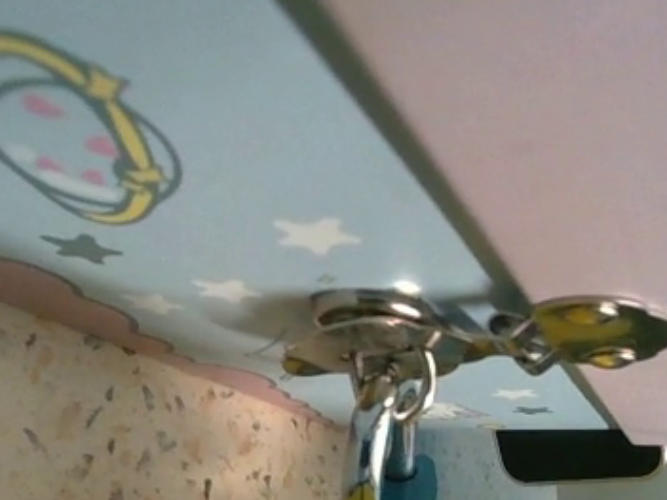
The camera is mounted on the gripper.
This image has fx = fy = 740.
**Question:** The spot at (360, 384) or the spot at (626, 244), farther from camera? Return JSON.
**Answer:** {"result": "spot at (360, 384)"}

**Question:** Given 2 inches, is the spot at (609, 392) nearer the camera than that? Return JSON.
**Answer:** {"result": false}

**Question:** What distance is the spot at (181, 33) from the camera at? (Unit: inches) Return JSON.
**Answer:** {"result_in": 1.7}

